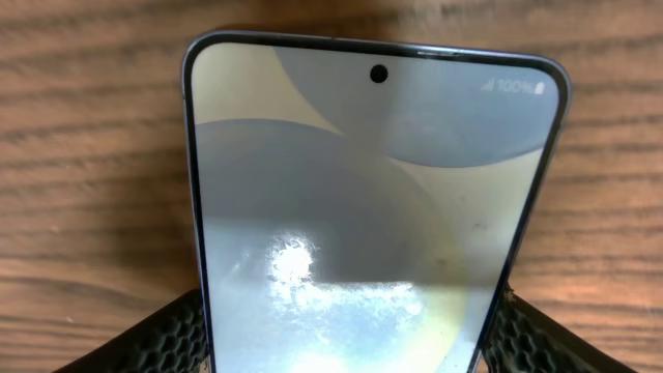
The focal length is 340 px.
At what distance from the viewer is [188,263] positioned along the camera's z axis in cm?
8.9

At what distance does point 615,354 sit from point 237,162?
12.8 cm

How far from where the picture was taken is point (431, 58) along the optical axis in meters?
0.064

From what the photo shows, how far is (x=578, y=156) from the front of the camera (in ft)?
0.256

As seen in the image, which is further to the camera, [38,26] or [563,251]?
[563,251]

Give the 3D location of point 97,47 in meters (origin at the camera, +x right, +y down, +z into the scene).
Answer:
(-0.048, -0.029, 0.068)

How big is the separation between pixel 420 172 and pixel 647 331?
0.094 m

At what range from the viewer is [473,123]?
0.224 feet

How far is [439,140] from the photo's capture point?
69mm

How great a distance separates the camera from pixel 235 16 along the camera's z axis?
0.066 m

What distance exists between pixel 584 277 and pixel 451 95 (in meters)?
0.068

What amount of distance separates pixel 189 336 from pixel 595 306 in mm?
112

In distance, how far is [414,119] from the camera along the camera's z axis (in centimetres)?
6.8

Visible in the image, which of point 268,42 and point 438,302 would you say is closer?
point 268,42

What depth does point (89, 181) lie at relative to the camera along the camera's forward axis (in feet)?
0.261

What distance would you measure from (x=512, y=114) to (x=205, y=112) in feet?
0.203

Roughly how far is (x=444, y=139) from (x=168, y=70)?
59 millimetres

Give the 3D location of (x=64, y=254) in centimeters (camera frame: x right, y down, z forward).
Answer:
(-7.0, 1.8, 8.8)

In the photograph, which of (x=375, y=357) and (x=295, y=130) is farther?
(x=375, y=357)

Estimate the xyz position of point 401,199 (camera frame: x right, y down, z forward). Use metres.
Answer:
(0.015, 0.003, 0.074)

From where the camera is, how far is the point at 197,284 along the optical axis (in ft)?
0.299
